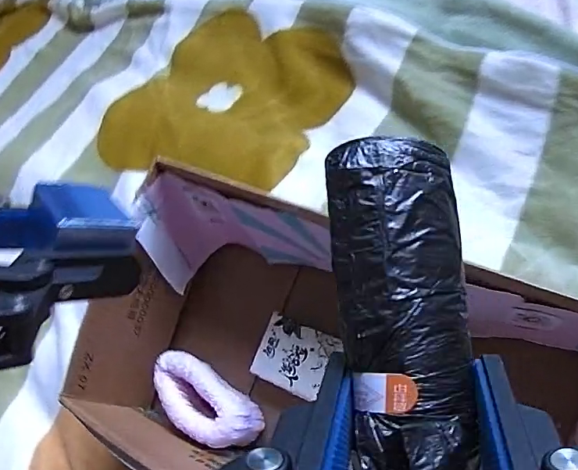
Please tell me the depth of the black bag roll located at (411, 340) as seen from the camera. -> ~104 mm
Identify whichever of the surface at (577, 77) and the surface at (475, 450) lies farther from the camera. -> the surface at (577, 77)
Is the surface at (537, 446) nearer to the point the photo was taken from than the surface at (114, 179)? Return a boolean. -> true
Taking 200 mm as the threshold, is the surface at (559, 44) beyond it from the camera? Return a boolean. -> true
